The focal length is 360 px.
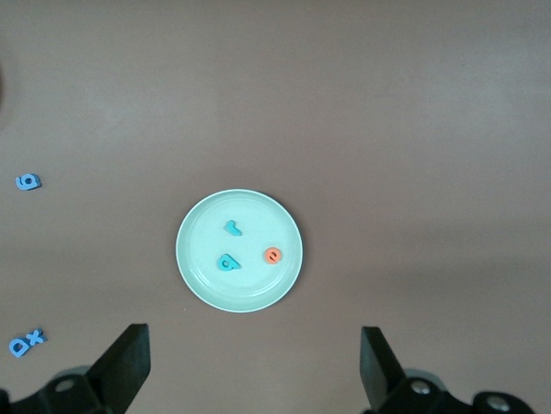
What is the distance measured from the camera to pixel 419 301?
1.928ft

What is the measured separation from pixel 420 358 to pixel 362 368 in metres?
0.540

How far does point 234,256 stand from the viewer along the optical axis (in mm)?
586

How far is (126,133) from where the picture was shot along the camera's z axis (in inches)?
22.46

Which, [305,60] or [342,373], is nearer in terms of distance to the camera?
[305,60]

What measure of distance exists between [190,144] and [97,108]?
159mm

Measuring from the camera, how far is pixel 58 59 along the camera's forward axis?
55.9 centimetres

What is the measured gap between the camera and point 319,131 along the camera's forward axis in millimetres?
556

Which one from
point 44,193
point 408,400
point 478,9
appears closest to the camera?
point 408,400

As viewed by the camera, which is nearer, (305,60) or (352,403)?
(305,60)

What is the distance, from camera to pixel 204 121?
0.562 meters

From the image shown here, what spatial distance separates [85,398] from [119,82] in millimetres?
553

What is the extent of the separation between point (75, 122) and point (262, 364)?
0.502m

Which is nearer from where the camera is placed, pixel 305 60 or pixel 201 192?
pixel 305 60

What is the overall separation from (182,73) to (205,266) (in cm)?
30.6

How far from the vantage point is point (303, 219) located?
0.577 m

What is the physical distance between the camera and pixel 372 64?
1.764 feet

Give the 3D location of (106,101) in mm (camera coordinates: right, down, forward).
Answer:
(-265, -165, 565)

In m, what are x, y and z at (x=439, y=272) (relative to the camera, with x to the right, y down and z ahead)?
(0.268, 0.106, 0.579)

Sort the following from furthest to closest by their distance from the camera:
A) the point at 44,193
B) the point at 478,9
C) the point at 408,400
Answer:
1. the point at 44,193
2. the point at 478,9
3. the point at 408,400

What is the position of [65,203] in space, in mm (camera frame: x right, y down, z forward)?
(-344, -6, 592)

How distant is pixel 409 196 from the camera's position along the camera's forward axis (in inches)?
22.20

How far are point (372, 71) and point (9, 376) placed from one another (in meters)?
0.804
